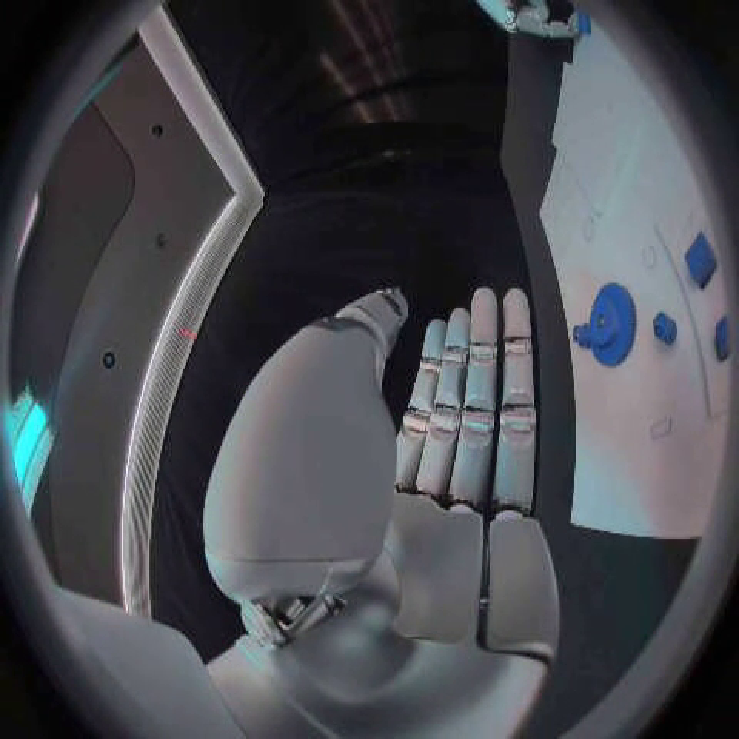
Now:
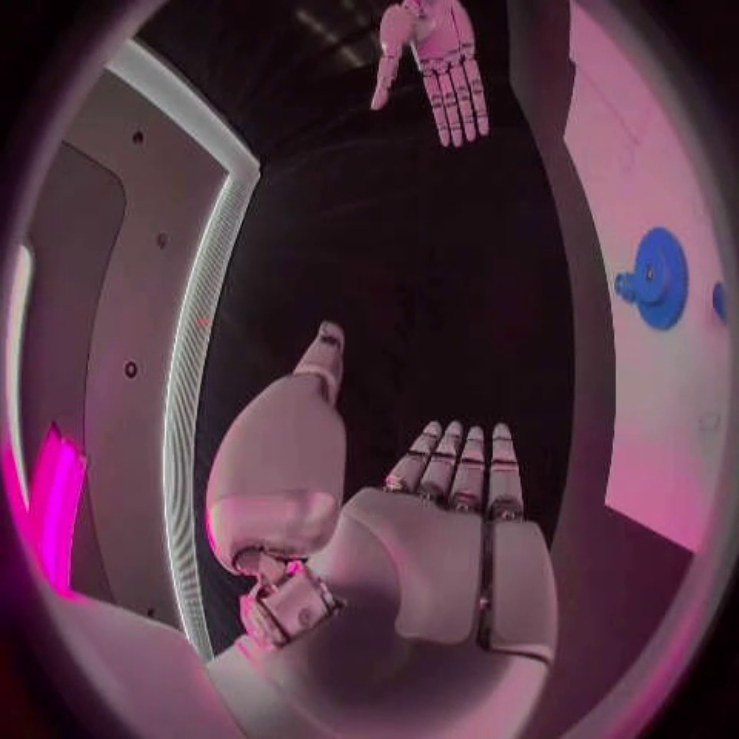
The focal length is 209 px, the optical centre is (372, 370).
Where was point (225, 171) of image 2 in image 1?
[231, 192]
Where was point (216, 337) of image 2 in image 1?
[197, 350]
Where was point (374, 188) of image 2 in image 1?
[367, 238]
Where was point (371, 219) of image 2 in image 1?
[362, 266]
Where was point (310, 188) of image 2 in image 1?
[308, 227]
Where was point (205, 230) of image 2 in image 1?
[203, 242]
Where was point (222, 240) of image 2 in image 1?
[217, 257]
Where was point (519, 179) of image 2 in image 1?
[499, 245]
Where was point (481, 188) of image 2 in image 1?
[463, 250]
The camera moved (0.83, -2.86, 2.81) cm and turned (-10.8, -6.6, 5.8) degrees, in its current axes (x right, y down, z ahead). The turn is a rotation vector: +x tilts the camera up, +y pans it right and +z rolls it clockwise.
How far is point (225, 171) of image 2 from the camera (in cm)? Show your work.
Same point in image 1: (231, 192)
Lens distortion: too large to triangulate
Depth ≈ 107.1 cm
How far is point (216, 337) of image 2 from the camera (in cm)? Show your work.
Same point in image 1: (197, 350)
Lens distortion: too large to triangulate
Depth ≈ 113.2 cm
